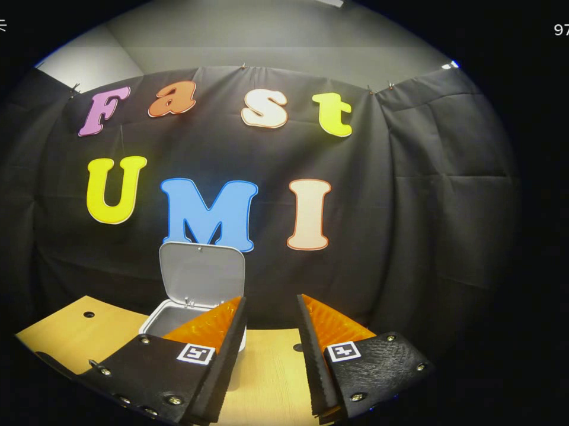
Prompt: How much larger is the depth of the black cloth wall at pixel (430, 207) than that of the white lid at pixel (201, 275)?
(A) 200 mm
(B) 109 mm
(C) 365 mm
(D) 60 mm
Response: (A) 200 mm

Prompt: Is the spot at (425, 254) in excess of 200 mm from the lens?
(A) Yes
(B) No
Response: (A) Yes

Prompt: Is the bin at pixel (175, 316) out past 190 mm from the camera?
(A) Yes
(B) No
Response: (A) Yes

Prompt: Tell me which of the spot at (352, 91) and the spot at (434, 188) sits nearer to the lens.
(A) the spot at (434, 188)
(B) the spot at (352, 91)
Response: (A) the spot at (434, 188)

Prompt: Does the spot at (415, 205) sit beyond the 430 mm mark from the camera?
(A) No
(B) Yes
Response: (B) Yes

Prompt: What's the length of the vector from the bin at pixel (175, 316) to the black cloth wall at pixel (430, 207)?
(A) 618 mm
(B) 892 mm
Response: (B) 892 mm

